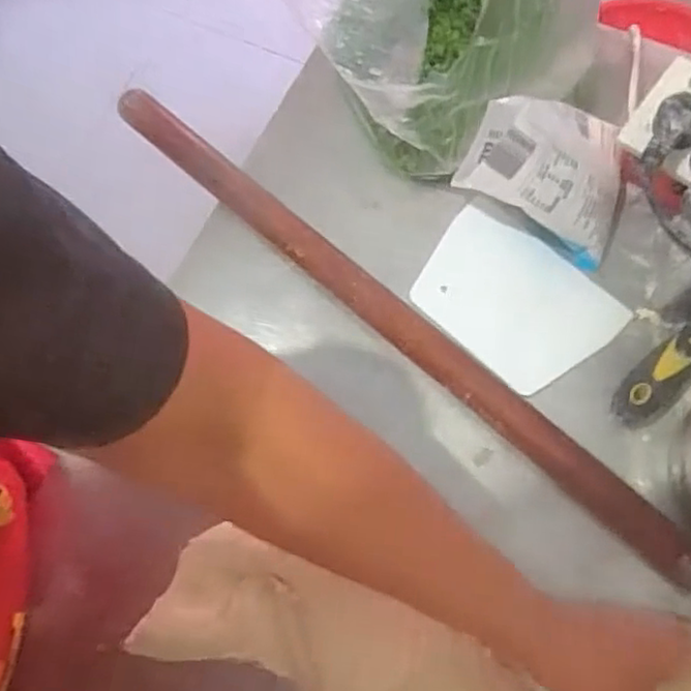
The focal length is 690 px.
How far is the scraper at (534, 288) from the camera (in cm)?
52.9
